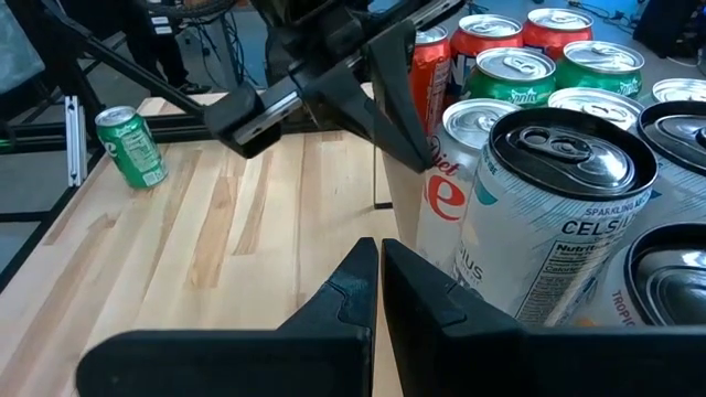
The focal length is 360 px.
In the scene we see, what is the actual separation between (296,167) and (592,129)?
1.678ft

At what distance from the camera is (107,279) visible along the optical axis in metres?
0.457

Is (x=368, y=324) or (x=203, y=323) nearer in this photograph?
(x=368, y=324)

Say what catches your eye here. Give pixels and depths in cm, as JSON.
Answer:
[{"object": "tall white cans", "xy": [552, 210], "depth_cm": 11.3}]

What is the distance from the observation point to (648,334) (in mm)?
35

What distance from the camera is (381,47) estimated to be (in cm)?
19.8

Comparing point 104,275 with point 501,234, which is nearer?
point 501,234

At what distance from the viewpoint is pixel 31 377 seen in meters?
0.371

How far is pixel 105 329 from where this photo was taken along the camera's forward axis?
40.6 cm

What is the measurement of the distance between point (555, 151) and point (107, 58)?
0.676 metres

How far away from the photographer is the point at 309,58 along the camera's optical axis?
208 mm

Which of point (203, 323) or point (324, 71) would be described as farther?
point (203, 323)

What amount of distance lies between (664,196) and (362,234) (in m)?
0.386

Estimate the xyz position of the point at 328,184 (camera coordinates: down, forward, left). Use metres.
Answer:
(-0.017, 0.575, 0.036)

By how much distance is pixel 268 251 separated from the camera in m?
0.480

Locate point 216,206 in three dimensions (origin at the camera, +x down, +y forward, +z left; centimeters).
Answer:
(1.8, 54.6, 20.4)

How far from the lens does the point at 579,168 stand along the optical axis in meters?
0.120

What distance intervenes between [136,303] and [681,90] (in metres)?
0.548
